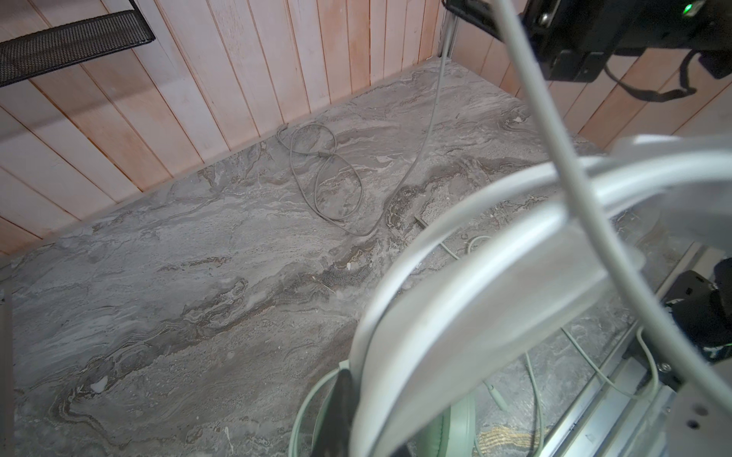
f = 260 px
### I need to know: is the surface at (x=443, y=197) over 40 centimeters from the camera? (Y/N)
Y

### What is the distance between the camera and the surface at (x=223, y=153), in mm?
around 602 millimeters

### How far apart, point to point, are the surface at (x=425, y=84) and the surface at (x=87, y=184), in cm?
around 79.9 centimeters

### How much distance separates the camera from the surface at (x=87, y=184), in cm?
around 49.3 centimeters

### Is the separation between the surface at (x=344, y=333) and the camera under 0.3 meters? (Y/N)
N

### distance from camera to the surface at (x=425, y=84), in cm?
around 71.3 centimeters

